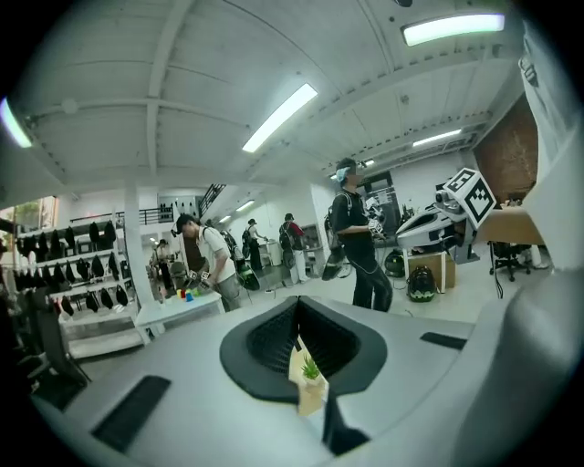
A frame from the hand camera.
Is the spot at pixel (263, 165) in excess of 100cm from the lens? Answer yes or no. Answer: yes
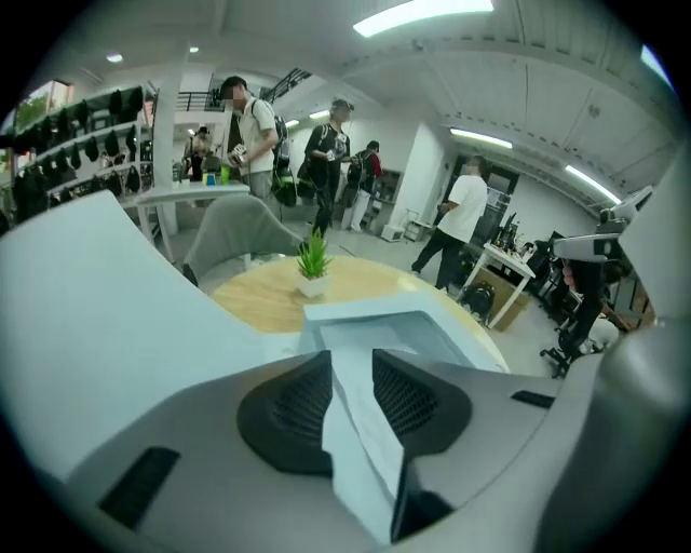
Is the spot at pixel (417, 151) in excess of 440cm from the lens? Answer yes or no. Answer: no
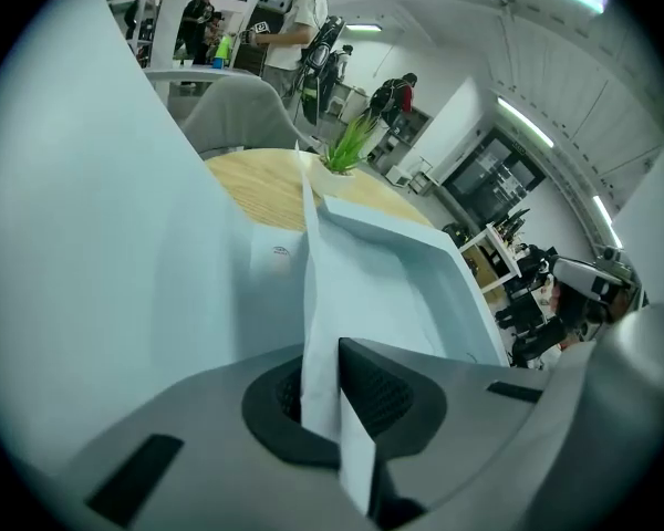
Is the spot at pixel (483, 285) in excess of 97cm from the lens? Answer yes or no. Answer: yes
